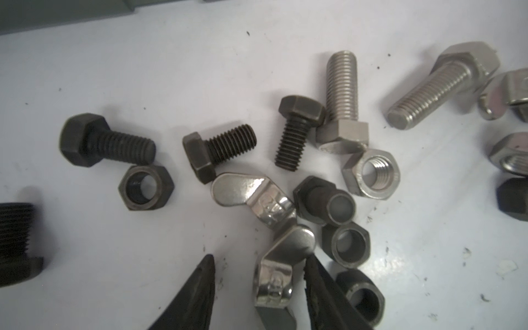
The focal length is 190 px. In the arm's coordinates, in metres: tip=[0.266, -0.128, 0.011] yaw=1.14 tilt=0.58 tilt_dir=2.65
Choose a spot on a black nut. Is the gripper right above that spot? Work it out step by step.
Black nut: at (136, 202)
Going straight down, the gripper lands at: (259, 267)
Gap right in the picture ≈ -0.061 m
Gap up in the picture ≈ 0.032 m
Picture right, in the arm's axes = (cos(yaw), sin(yaw)) = (cos(1.14), sin(1.14)) = (0.418, 0.909)
Picture up, in the arm's axes = (-sin(yaw), cos(yaw)) = (-0.909, 0.418)
Move = gap right × picture right + gap up × picture up = -0.061 × (0.418, 0.909) + 0.032 × (-0.909, 0.418) = (-0.055, -0.042) m
Goal = tip + move = (0.266, -0.128) + (-0.055, -0.042) = (0.211, -0.170) m
Length of the move = √((-0.055)² + (-0.042)²) = 0.069 m
Lined up (within 0.02 m)? 0.069 ≥ 0.02, so no
